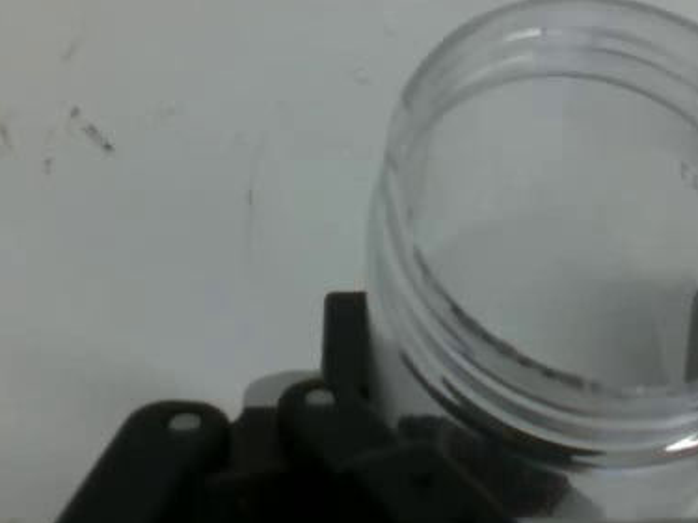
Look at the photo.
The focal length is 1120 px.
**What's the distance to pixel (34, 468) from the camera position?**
35 centimetres

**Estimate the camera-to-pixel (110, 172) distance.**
41 centimetres

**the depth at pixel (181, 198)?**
41 centimetres

